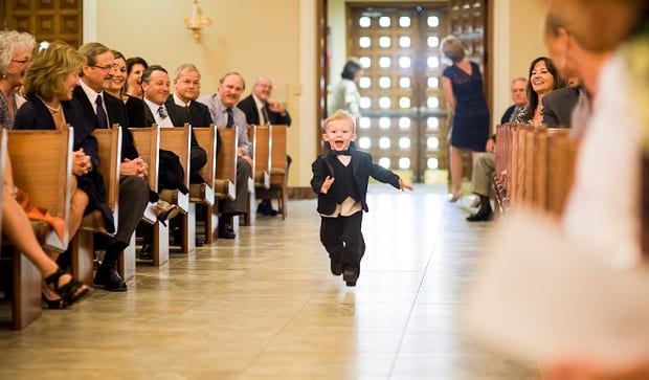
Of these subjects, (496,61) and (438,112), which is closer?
(496,61)

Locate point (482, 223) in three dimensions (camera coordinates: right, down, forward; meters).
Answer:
(1.45, 0.31, 10.29)

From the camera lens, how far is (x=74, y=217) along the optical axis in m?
5.70

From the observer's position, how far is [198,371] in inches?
162

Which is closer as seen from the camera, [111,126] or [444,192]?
[111,126]

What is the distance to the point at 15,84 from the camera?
641 cm

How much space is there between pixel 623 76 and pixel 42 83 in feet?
14.9

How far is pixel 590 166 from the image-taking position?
5.84 feet

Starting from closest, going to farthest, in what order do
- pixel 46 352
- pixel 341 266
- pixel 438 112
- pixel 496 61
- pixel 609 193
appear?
1. pixel 609 193
2. pixel 46 352
3. pixel 341 266
4. pixel 496 61
5. pixel 438 112

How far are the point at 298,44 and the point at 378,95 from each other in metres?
4.82

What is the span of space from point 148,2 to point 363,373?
10.2 m

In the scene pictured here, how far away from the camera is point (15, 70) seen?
6363mm

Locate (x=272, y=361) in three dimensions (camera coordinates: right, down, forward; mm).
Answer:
(-199, 660, 4289)

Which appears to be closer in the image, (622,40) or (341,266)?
(622,40)

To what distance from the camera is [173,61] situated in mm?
13492

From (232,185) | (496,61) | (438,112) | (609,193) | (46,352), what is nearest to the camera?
(609,193)

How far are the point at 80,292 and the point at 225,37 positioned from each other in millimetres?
8838

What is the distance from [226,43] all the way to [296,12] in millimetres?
926

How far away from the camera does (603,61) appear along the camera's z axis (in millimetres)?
1843

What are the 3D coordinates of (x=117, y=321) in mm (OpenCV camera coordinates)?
(-967, 617, 5215)

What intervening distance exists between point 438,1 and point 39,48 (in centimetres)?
1201

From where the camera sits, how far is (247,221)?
10266 mm

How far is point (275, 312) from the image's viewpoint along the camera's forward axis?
5484 mm
